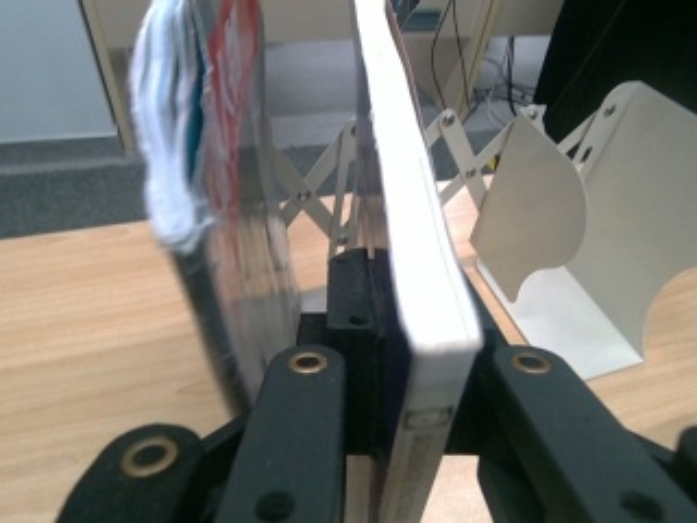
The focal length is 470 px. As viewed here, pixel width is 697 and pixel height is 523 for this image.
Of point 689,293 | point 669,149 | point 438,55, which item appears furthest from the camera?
point 438,55

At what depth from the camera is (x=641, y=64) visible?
1.375 m

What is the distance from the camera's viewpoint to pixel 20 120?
4.414ft

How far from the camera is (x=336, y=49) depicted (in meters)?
2.190

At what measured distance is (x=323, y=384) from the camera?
0.219 ft

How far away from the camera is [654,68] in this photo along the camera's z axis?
1.388m

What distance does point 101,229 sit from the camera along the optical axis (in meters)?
0.420

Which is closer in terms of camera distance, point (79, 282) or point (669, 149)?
point (669, 149)

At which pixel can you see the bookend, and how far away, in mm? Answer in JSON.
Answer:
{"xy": [639, 219], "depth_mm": 367}

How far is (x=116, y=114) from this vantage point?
1427 mm

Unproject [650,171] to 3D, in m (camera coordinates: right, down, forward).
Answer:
(0.224, -0.067, 0.352)

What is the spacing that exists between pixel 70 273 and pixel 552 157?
37.9cm

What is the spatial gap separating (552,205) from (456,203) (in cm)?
18.2

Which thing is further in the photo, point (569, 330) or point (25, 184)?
point (25, 184)

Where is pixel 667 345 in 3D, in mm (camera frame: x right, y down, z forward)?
(271, 71, 402)

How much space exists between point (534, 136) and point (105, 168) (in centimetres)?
146.7

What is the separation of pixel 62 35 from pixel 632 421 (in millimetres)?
1477

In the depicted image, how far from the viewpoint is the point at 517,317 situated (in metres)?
0.401
